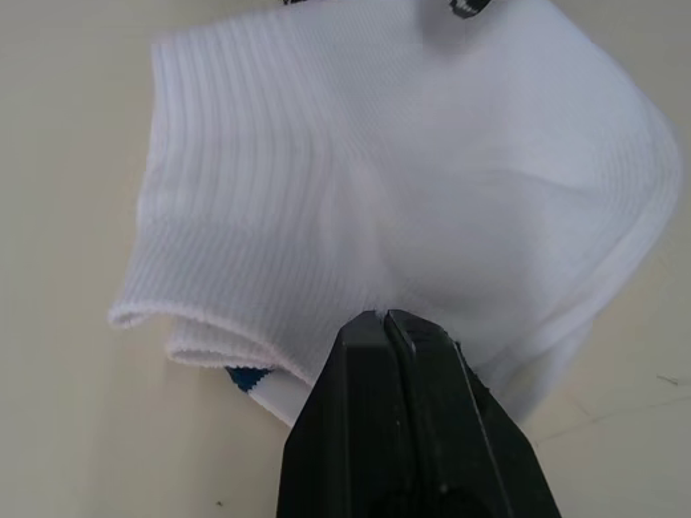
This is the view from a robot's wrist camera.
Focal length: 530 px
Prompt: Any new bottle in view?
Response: no

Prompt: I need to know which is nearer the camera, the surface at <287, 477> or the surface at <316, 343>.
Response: surface at <287, 477>

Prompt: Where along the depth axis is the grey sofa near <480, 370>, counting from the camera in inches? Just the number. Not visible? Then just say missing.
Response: missing

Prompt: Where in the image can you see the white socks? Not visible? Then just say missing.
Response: <405, 172>

